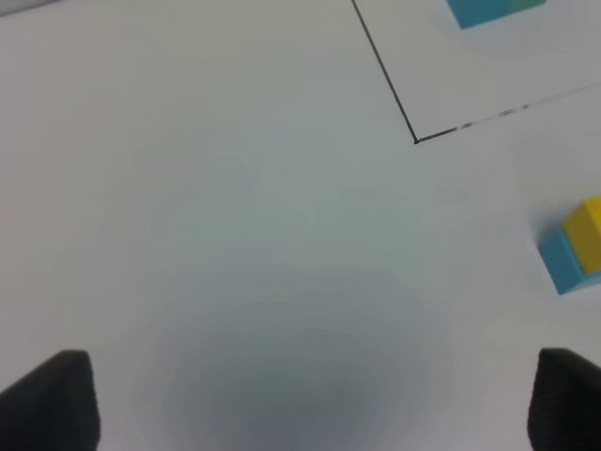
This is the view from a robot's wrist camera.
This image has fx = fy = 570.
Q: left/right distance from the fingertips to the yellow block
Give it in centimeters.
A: Should be 17.7 centimetres to the right.
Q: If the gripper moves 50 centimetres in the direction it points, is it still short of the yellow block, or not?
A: no
